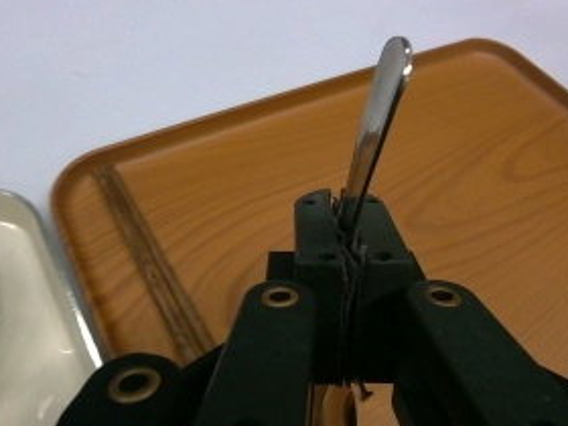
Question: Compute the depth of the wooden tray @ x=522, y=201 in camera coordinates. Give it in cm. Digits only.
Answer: 28.5

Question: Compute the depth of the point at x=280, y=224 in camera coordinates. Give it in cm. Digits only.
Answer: 25.0

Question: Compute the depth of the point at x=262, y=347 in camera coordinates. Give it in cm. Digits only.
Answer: 6.2

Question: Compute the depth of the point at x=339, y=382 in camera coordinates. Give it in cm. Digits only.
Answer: 8.5

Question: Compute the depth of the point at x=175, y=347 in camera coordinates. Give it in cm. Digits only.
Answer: 20.2

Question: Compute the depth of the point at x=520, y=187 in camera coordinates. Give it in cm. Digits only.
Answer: 29.2

